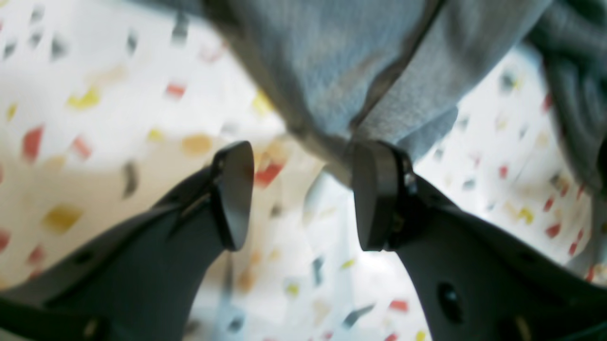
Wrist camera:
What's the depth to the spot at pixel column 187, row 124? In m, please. approx. 0.120 m
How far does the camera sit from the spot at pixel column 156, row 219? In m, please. approx. 0.067 m
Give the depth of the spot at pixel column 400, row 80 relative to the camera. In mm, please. approx. 124 mm
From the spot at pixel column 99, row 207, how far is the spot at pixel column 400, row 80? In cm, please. approx. 14.8 cm
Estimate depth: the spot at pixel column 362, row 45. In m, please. approx. 0.123 m
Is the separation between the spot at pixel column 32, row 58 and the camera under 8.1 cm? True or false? false
